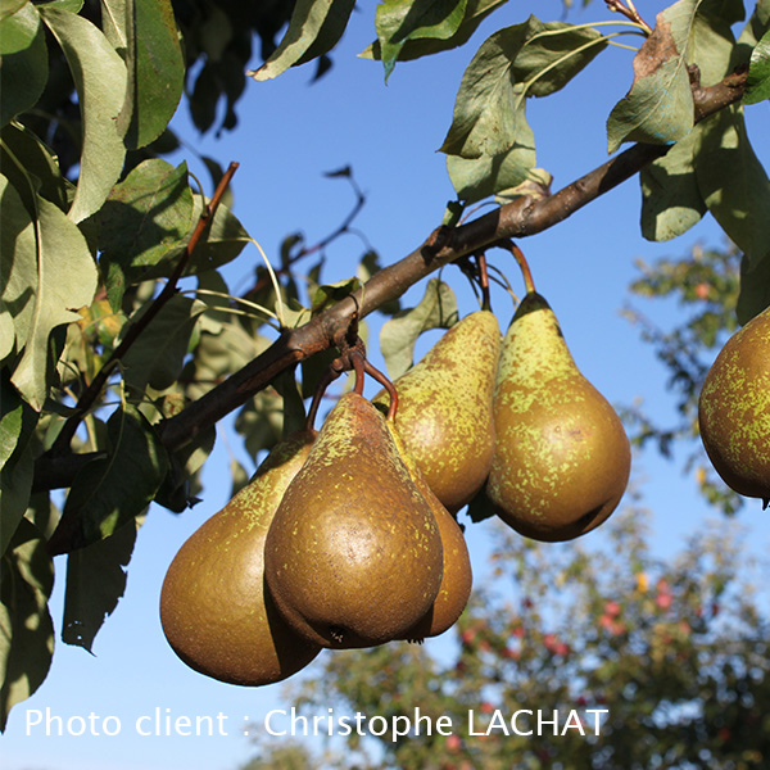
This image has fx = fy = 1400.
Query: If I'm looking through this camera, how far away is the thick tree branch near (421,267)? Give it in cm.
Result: Around 61.7 cm
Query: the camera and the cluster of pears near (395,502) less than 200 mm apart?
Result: No
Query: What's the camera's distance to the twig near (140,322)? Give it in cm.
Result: Around 62.3 cm
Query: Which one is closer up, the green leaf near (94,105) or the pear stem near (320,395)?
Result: The green leaf
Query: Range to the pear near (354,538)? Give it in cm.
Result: Around 49.7 cm
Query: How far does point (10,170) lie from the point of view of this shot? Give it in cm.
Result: Around 51.9 cm
